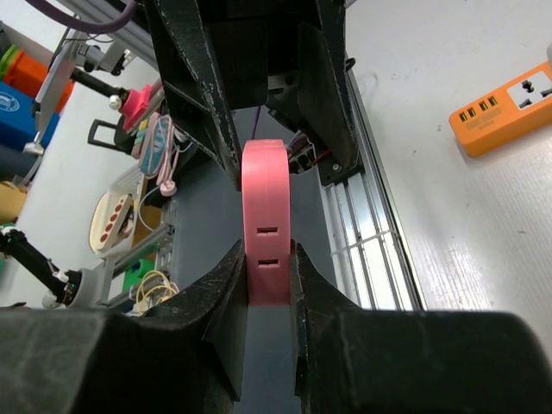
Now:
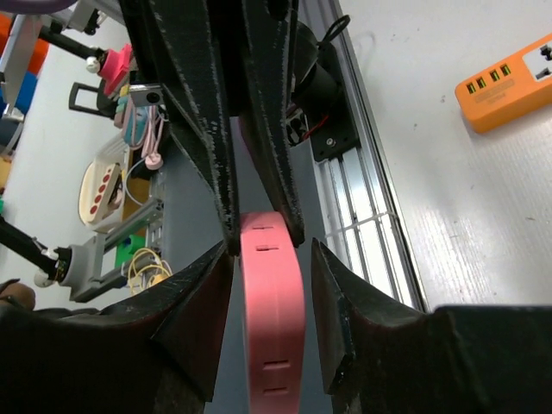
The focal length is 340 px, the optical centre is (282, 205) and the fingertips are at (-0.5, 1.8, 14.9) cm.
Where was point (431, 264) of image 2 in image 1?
[431, 277]
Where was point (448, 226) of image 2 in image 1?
[446, 241]
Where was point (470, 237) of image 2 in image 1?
[467, 251]
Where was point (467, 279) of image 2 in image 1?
[466, 290]
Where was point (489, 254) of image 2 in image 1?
[485, 265]
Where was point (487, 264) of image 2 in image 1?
[484, 275]
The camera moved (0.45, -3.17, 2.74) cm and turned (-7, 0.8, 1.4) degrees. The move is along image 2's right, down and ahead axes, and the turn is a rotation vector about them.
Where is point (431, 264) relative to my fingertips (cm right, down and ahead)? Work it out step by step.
Match in image 1: (431, 277)
Lens distortion: small
Without the rotation = (431, 277) rotated by (7, -0.8, -1.4) degrees = (424, 231)
Shift in y = 231 - 264 = -33 px
Pixels from centre = 231 - 205 = 26 px
Depth = (focal length · move down - pixels from centre · move ahead) / shift = (340 · (-3.17) - 26 · 2.74) / (-33) = (-1077.8 - 71.24) / (-33) = -1149.04 / (-33) = 34.8 cm
Right of the camera ≈ 15.4 cm
Down from the camera ≈ 6.1 cm
Offset = (right, down, depth) - fingertips = (15.4, 6.1, 34.8) - (-0.5, 1.8, 14.9) = (15.9, 4.3, 19.9) cm
Between the fingers? no
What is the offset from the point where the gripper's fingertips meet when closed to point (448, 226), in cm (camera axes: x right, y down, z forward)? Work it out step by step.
Match in image 1: (446, 241)
Lens distortion: small
Without the rotation = (446, 241) rotated by (7, -0.8, -1.4) degrees = (440, 195)
Shift in y = 195 - 226 = -31 px
Pixels from centre = 195 - 205 = -10 px
Depth = (focal length · move down - pixels from centre · move ahead) / shift = (340 · (-3.17) - (-10) · 2.74) / (-31) = (-1077.8 - (-27.4)) / (-31) = -1050.4 / (-31) = 33.9 cm
Right of the camera = (x - centre x) · depth / focal length = (448 - 282) · 33.9 / 340 = 16.6 cm
Down from the camera = (y - centre y) · depth / focal length = (226 - 205) · 33.9 / 340 = 2.1 cm
Offset = (right, down, depth) - fingertips = (16.6, 2.1, 33.9) - (-0.5, 1.8, 14.9) = (17.1, 0.3, 19.0) cm
Between the fingers? no
